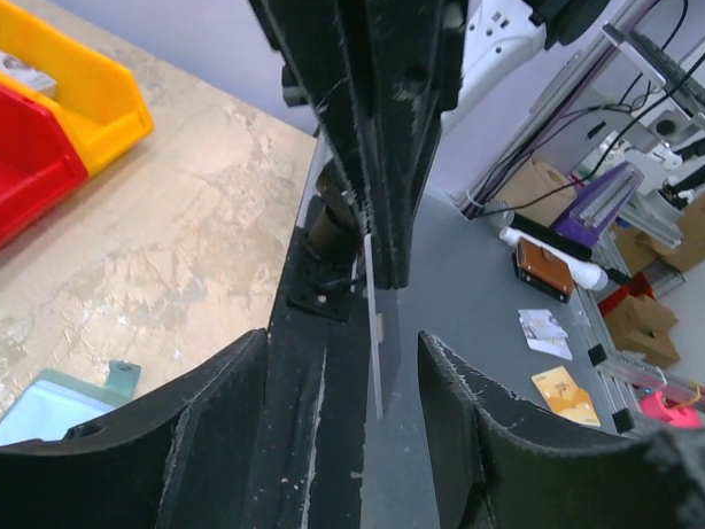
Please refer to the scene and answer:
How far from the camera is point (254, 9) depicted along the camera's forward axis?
0.144m

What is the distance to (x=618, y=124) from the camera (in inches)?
27.79

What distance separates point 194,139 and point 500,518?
0.608 meters

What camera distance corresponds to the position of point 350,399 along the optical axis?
0.438 meters

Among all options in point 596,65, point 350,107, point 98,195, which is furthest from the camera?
point 596,65

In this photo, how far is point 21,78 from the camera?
1.516ft

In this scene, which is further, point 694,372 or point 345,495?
point 694,372

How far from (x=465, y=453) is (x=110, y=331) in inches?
14.47

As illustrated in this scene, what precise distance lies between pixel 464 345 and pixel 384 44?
0.492 m

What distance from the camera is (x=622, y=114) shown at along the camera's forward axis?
0.690m

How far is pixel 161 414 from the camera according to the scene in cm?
8.1

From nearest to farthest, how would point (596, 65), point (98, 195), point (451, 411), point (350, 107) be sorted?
point (451, 411)
point (350, 107)
point (98, 195)
point (596, 65)

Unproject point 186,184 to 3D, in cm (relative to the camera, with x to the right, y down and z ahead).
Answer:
(-19.5, -9.4, 53.1)

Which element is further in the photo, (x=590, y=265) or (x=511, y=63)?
(x=590, y=265)

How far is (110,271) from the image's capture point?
411 millimetres

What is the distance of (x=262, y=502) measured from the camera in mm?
342

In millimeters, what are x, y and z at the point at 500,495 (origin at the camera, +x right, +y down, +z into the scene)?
(21, 34, 64)

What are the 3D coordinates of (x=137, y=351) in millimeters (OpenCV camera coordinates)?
(-179, 73, 375)

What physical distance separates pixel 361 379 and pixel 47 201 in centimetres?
32.8

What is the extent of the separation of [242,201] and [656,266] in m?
2.928

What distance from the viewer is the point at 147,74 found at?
63.4 centimetres

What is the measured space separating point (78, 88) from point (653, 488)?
1.971 feet

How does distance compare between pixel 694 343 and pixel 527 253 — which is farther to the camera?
pixel 694 343
